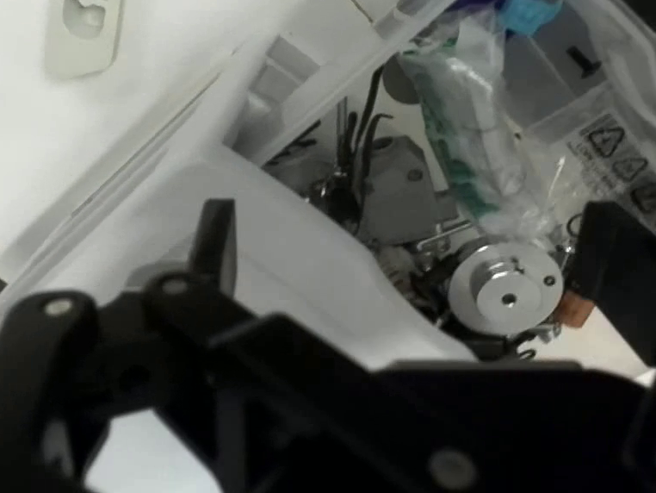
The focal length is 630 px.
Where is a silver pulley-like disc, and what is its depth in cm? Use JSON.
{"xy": [507, 288], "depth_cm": 23.9}
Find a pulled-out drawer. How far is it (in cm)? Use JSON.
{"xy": [655, 79], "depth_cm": 17.6}
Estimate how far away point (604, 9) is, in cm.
16.8
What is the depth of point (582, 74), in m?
0.215
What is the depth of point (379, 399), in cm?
7.7
